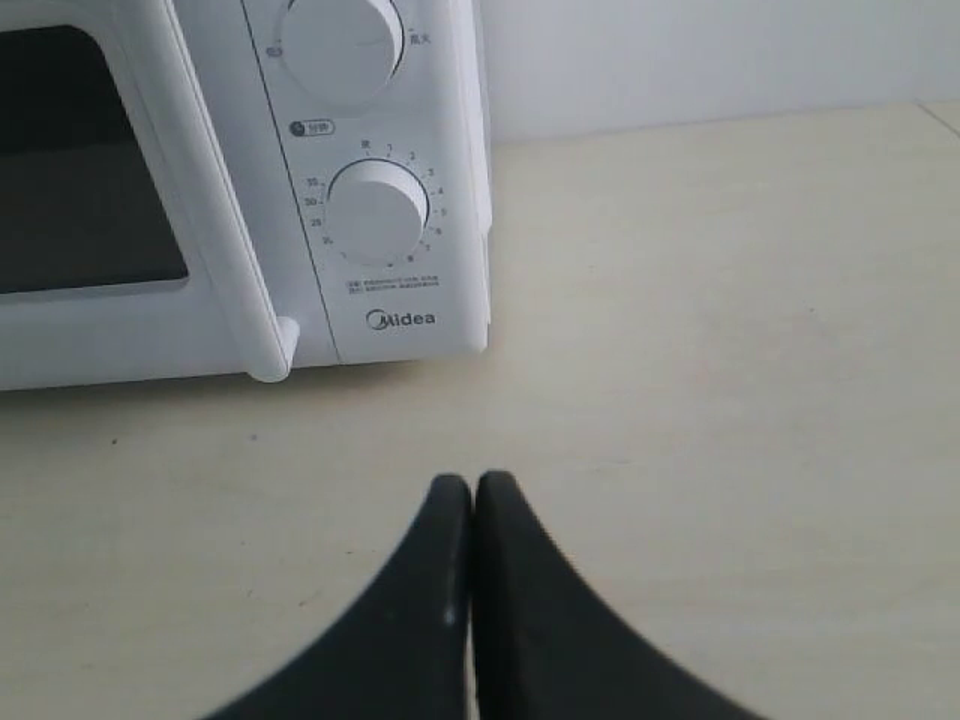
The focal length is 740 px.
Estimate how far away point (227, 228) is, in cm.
32.0
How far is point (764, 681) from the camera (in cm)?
26.1
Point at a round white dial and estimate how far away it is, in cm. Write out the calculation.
Pixel: (341, 44)
Edges: (284, 52), (401, 52)
Size in the image = 401 - 284 = 117 px
Physical size: about 4.5 cm
Distance = focal length * physical size / size in the image = 740 * 4.5 / 117 = 28.5 cm
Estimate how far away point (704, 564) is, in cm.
30.2
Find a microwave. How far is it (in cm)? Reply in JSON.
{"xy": [245, 183], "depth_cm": 33.8}
